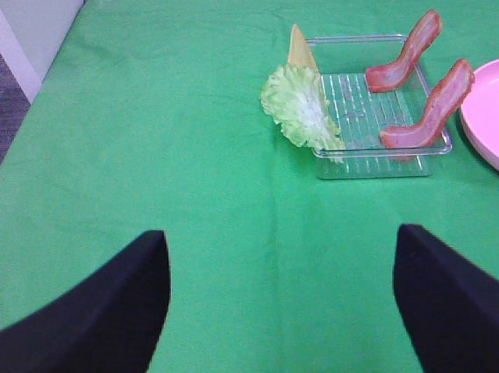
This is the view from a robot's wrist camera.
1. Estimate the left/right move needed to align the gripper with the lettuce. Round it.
right: 2 cm
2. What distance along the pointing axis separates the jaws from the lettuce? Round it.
roughly 33 cm
